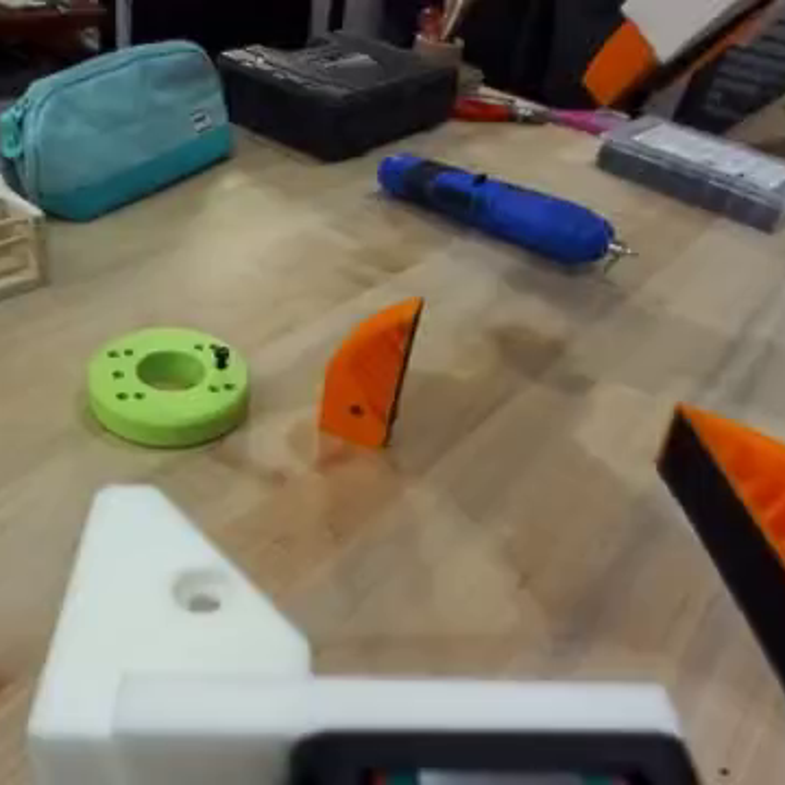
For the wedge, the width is 0.04 metres.
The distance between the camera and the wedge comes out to 0.41 metres.
